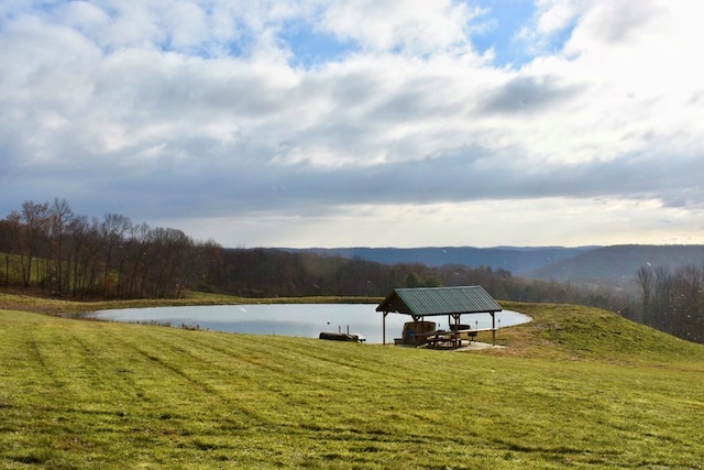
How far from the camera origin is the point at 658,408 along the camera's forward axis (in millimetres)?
11961

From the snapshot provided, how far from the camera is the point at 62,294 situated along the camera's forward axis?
69.6m

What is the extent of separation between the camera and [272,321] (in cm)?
3994

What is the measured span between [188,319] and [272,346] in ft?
73.1

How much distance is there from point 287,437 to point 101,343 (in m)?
11.6

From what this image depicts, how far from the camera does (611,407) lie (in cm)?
1169

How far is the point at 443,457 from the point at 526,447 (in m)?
1.63

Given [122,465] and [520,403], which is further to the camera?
[520,403]

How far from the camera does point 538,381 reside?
14.7 m

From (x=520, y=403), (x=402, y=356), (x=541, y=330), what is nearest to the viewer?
(x=520, y=403)

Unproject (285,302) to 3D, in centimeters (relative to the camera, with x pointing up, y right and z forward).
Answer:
(-745, -739, 5831)

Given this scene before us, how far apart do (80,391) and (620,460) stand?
10034mm

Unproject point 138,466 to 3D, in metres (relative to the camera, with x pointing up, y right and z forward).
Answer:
(-3.09, -2.86, 7.02)

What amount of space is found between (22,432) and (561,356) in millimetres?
25158

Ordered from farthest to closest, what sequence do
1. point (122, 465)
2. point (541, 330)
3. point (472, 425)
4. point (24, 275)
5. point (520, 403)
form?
point (24, 275) > point (541, 330) > point (520, 403) > point (472, 425) > point (122, 465)

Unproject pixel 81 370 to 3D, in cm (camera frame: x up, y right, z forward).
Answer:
(-332, -662, 1288)

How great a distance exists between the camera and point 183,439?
8.19 meters

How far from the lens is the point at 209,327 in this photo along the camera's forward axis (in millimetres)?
35219

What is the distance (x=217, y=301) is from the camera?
5800cm

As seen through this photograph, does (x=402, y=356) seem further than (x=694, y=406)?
Yes

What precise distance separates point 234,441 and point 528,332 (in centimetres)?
3049

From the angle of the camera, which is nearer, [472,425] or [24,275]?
[472,425]

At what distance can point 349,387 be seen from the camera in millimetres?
12484
